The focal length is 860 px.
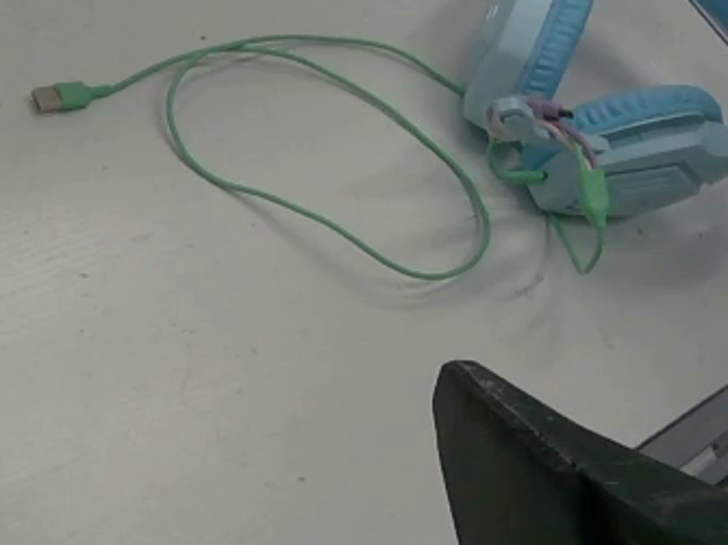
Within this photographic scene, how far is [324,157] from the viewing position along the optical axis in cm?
49.4

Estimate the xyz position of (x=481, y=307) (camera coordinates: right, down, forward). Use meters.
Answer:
(0.064, 0.020, 0.492)

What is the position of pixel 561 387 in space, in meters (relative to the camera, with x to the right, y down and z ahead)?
(0.107, 0.063, 0.490)

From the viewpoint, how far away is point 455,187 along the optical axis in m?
0.527

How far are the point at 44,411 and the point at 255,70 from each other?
0.245 metres

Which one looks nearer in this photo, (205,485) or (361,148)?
(205,485)

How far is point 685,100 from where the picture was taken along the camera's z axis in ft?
1.648

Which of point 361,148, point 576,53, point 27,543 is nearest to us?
point 27,543

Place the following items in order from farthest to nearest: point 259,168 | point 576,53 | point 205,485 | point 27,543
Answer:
point 576,53, point 259,168, point 205,485, point 27,543

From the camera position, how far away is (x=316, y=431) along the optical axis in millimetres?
408

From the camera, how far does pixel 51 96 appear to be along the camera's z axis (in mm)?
427

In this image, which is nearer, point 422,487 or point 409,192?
point 422,487

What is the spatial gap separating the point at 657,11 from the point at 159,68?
0.438 m

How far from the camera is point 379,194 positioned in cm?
49.9

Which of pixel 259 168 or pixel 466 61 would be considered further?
pixel 466 61

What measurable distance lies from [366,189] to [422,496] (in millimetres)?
175

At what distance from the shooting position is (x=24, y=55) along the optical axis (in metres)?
0.435

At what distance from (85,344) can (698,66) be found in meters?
0.542

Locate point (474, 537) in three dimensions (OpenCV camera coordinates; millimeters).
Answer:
(16, 40, 132)

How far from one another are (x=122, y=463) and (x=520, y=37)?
1.058ft

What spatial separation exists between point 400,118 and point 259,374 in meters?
0.203

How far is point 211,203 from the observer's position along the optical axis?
44.4cm

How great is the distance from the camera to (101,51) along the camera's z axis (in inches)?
18.05
